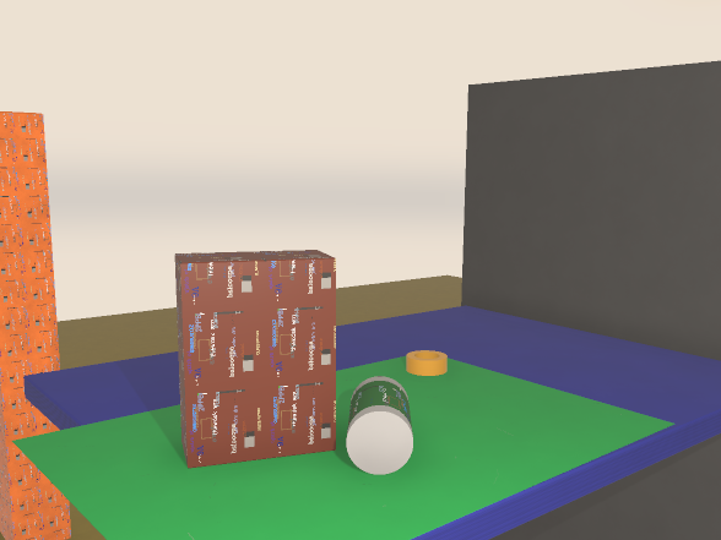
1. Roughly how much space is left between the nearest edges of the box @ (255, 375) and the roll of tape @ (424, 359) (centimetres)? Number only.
21.2
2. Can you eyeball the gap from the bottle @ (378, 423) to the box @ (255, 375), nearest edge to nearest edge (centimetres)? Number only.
1.2
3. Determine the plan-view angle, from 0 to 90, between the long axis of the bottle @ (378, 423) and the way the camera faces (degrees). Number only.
1
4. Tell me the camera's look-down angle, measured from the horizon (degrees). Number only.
8
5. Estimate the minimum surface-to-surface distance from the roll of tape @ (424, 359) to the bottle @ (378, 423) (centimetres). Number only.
15.3
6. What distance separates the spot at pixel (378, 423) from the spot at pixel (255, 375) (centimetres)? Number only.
11.3
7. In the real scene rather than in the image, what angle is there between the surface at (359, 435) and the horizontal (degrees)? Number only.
90
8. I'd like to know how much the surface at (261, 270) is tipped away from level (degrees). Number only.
90
